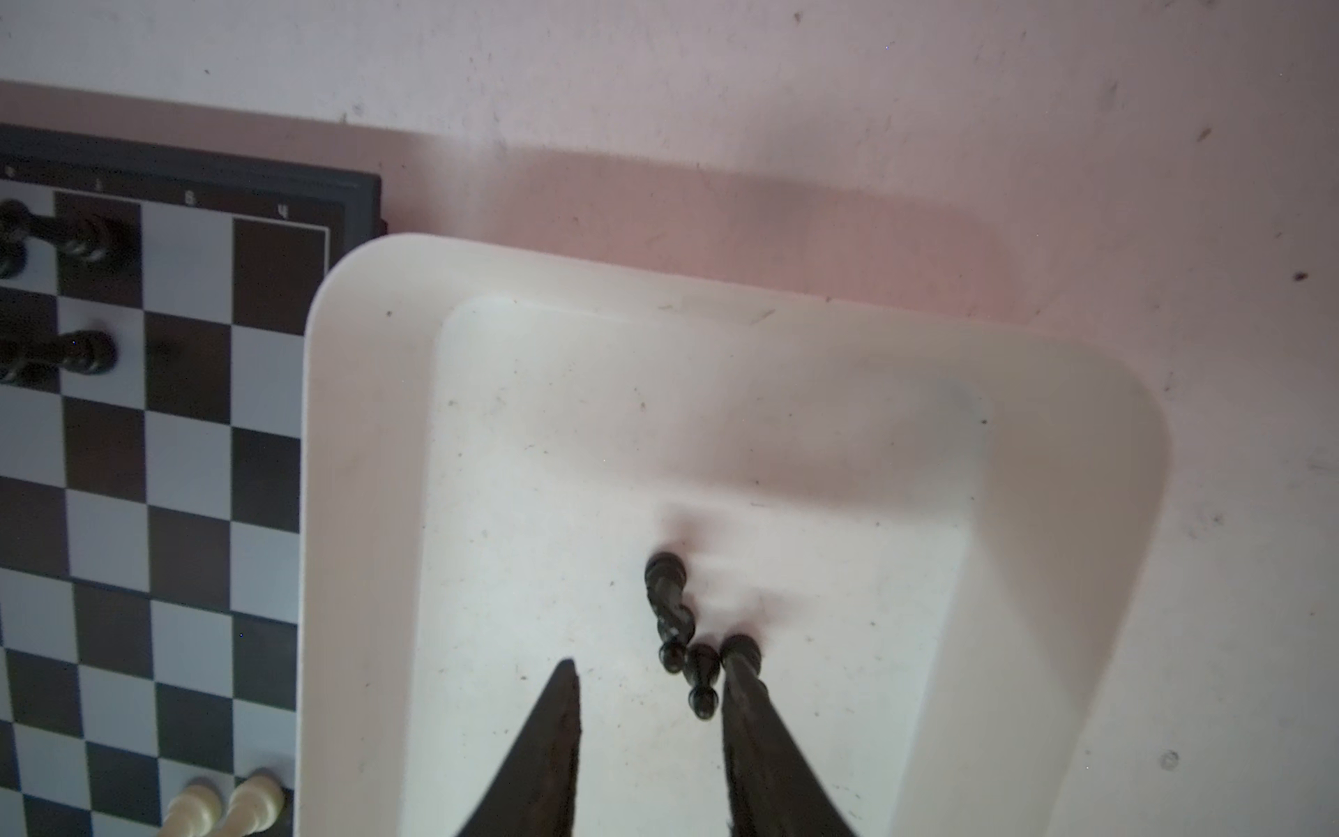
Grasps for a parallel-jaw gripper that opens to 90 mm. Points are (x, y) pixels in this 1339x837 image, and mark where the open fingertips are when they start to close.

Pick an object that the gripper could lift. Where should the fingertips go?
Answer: [[589, 623], [753, 605]]

